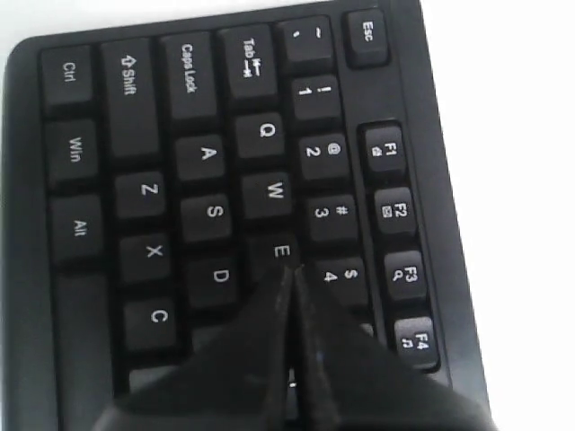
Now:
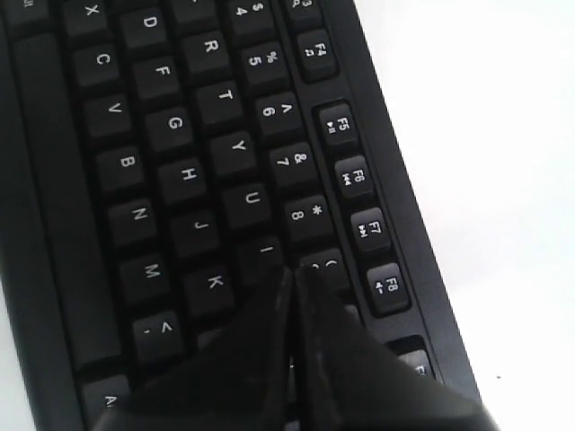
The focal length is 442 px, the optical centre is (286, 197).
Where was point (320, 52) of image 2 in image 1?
[422, 344]
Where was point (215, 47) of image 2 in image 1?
hidden
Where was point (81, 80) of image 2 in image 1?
[128, 340]
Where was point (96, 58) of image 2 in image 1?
[150, 314]
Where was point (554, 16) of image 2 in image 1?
out of view
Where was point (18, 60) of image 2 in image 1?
[58, 302]
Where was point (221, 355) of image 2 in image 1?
on the gripper
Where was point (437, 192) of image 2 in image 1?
out of view
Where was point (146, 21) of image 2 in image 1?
[216, 273]
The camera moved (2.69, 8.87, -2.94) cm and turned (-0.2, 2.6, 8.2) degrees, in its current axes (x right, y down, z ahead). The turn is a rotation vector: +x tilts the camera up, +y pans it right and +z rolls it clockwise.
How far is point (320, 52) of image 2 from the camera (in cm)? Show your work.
In image 1: (422, 344)
Lens distortion: small
With the camera's turn undone = (422, 344) rotated by (0.2, -2.6, -8.2) degrees = (419, 321)
Disparity in y = 321 - 52 = 269 px
Pixels from centre = 321 - 197 = 124 px
Depth = (focal length * move down - pixels from centre * move ahead) / disparity = (442 * 8.87 - 124 * (-2.94)) / 269 = (3920.54 - (-364.56)) / 269 = 4285.1 / 269 = 15.9 cm
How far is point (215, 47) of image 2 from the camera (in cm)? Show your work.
In image 1: hidden, so can't triangulate
Depth by eye ≈ 16.0 cm
